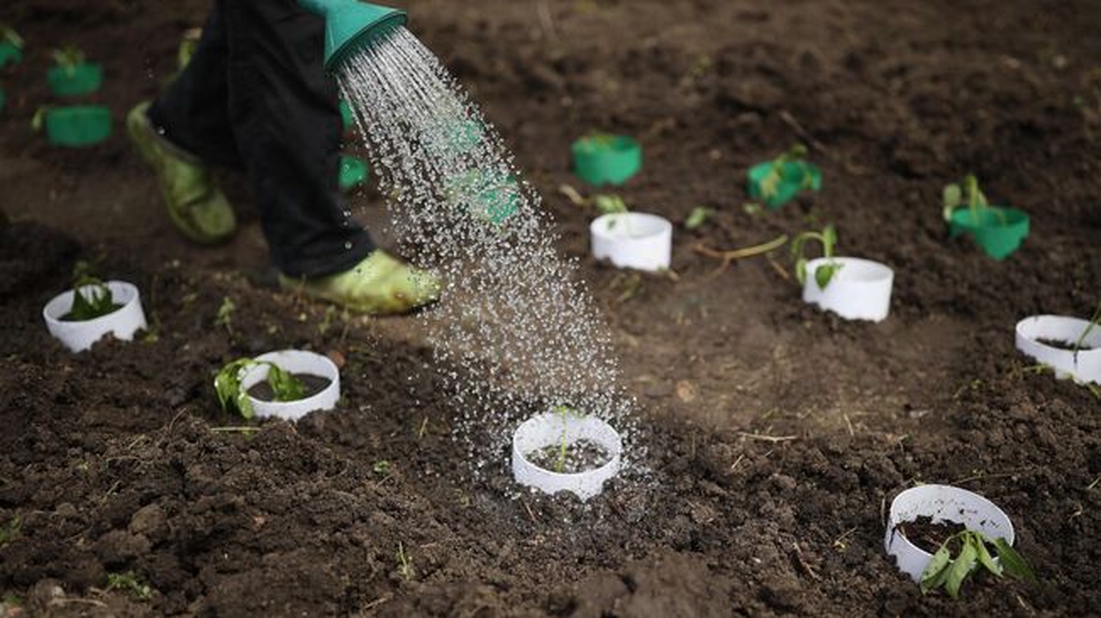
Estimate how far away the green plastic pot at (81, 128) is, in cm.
416.4
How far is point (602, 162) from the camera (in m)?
4.023
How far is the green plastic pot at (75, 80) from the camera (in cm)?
441.4
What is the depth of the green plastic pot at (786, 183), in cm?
385.4
